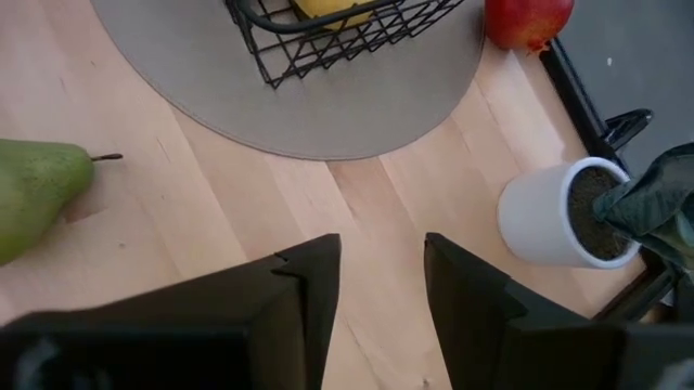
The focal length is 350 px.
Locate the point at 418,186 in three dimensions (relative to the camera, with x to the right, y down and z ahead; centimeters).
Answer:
(6.7, -0.6, 32.3)

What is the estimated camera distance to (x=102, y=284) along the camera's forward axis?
9.28 inches

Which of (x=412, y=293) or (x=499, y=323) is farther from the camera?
(x=412, y=293)

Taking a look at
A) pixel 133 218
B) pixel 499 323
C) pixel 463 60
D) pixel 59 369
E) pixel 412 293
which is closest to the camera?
pixel 59 369

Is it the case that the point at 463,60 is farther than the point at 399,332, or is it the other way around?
the point at 463,60

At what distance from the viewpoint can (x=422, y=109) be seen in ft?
1.110

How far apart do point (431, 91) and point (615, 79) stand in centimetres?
26.1

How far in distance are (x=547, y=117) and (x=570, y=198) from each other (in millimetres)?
142

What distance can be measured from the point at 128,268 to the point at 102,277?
0.016 metres

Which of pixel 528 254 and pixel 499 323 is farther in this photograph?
pixel 528 254

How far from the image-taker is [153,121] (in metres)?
0.264

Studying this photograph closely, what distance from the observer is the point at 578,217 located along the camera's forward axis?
0.936 ft

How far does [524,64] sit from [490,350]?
415mm

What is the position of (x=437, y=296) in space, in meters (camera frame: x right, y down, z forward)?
(0.023, 0.026, 0.089)

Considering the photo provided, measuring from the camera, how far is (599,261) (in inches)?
10.95

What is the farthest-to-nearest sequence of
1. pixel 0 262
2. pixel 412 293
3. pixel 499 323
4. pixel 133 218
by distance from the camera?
pixel 412 293 > pixel 133 218 > pixel 0 262 > pixel 499 323

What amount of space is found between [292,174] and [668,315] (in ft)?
1.395

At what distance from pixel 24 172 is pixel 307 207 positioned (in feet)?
0.581

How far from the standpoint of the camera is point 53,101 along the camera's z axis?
24.6 cm

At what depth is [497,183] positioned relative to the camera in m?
0.352

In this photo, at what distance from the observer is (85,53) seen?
258 mm

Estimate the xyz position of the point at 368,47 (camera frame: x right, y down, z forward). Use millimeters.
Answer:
(21, -137, 326)

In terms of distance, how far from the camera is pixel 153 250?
0.249 meters
